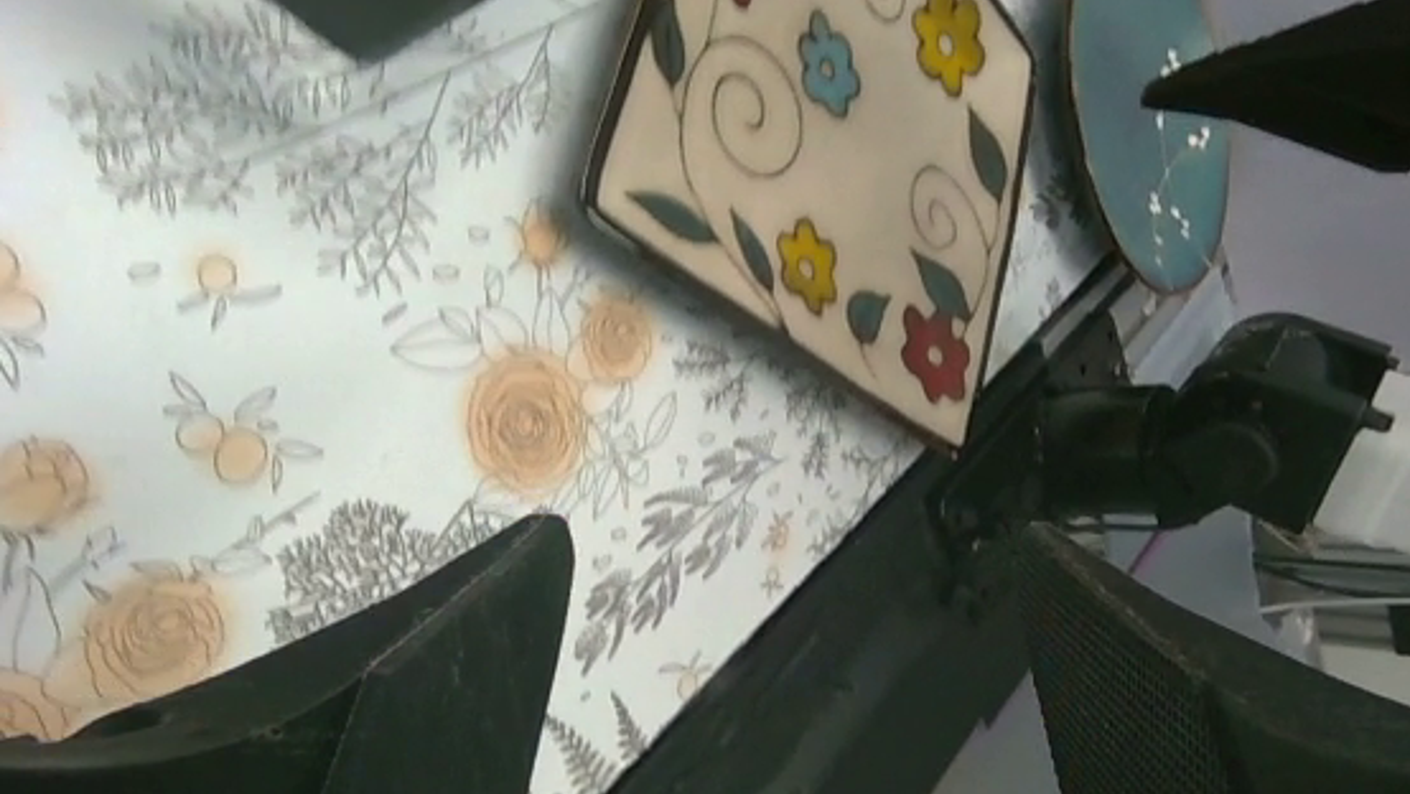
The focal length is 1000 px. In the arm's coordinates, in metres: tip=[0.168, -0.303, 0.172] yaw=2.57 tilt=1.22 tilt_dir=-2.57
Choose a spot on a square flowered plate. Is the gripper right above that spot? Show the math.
Square flowered plate: at (810, 143)
Where the gripper would land: (341, 549)
Gap right in the image: about 0.153 m
Gap up in the image: about 0.152 m
Image right, in the arm's axes = (cos(yaw), sin(yaw)) = (cos(2.57), sin(2.57)) = (-0.841, 0.541)
Image up, in the arm's axes = (-sin(yaw), cos(yaw)) = (-0.541, -0.841)
Move = gap right * image right + gap up * image up = 0.153 * (-0.841, 0.541) + 0.152 * (-0.541, -0.841) = (-0.211, -0.045) m
New position = tip + move = (0.168, -0.303) + (-0.211, -0.045) = (-0.043, -0.348) m
Length of the move = sqrt((-0.211)^2 + (-0.045)^2) = 0.216 m
Lined up (within 0.02 m)? 0.216 >= 0.02, so no
